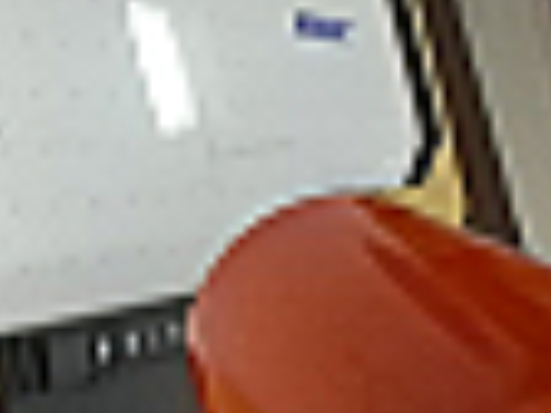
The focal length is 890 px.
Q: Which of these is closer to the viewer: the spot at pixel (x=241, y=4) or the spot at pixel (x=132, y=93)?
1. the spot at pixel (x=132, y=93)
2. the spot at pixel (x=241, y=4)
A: 1
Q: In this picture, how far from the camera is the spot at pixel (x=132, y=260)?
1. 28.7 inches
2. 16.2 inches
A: 2
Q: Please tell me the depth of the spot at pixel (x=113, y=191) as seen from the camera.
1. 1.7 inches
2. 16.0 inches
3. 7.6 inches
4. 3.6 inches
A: 2
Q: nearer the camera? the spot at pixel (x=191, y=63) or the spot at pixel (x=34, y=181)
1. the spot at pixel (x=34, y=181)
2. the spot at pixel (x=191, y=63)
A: 1
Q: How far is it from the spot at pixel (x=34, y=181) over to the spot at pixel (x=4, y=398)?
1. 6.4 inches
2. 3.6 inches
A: 2
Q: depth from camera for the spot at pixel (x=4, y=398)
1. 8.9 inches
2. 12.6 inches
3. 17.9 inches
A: 2
